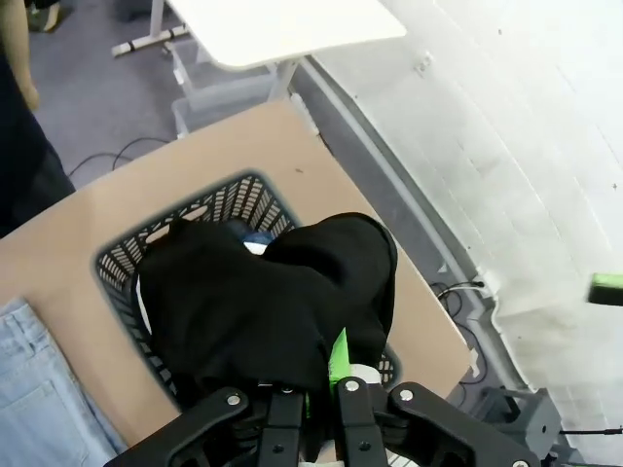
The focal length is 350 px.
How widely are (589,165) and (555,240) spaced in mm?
385

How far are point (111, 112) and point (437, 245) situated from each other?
177.2 centimetres

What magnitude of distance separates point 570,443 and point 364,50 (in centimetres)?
267.4

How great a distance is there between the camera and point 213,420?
87 mm

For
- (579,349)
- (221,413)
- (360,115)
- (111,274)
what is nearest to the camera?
(221,413)

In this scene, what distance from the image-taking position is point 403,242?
1706 mm

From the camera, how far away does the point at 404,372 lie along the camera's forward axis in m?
0.51

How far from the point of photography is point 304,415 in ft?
0.32

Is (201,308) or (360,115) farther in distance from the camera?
(360,115)

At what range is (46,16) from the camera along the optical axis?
53.85 inches

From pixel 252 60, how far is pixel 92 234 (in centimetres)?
44.5

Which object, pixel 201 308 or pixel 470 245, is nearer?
pixel 201 308

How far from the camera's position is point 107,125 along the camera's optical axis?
1.39 metres

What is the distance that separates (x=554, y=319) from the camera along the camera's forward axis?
1353mm

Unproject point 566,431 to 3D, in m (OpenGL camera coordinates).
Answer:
(1.477, -1.135, -1.401)

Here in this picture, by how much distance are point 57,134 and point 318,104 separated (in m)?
1.36

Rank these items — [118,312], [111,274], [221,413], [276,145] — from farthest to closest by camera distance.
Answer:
[276,145] → [111,274] → [118,312] → [221,413]

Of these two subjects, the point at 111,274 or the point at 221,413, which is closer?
the point at 221,413

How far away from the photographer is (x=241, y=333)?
4.76 inches

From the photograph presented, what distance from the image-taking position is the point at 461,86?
1308 millimetres

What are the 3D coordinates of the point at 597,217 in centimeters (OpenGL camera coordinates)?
(112.6, 6.8, -105.0)

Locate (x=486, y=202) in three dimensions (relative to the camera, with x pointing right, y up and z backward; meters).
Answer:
(0.821, 0.149, -1.496)

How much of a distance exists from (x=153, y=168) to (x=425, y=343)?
20.18 inches
